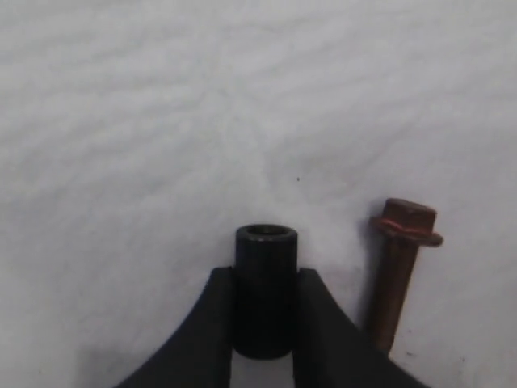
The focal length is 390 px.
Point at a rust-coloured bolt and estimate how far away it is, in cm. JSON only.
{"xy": [400, 276], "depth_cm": 11.2}
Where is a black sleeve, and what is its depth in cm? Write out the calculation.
Position in the image: (266, 292)
Endpoints: (263, 359), (265, 224)
Apparent span = sqrt((265 - 263)**2 + (359 - 224)**2) = 135 px
Physical span ~ 3.5 cm
Depth = focal length * physical span / apparent span = 390 * 3.5 / 135 = 10.1 cm
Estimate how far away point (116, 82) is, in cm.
11.0
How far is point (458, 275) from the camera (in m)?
0.126
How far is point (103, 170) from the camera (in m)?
0.112
